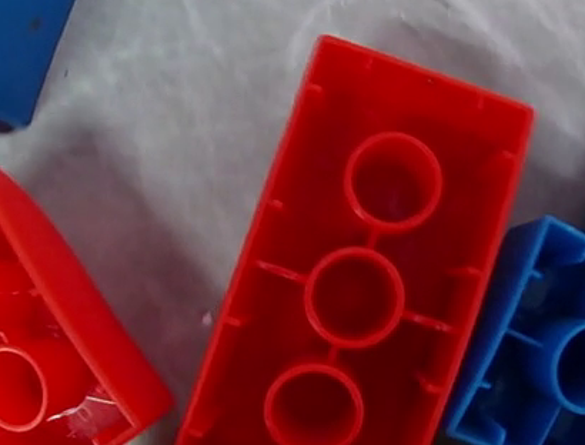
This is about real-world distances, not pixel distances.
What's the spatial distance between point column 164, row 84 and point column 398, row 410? about 67 mm
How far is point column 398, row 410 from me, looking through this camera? about 78 mm
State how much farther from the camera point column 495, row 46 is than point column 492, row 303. about 23 mm
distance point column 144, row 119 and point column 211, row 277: about 30 mm
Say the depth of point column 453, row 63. about 100 mm
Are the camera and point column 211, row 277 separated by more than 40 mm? yes
